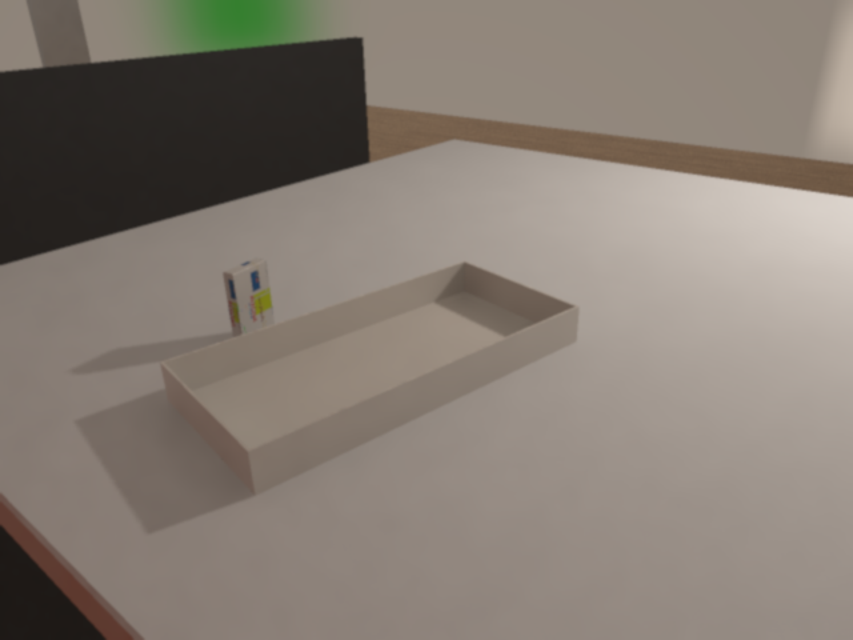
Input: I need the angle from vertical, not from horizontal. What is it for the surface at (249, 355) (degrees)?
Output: 0
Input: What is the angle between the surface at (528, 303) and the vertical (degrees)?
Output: 0
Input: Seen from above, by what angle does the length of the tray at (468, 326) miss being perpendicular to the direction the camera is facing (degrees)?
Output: 39
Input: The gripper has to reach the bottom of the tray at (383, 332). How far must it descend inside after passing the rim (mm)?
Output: 25
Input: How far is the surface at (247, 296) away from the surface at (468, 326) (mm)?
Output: 158
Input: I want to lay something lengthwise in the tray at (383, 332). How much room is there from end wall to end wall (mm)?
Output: 242
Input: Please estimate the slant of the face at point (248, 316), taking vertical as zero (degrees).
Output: 0
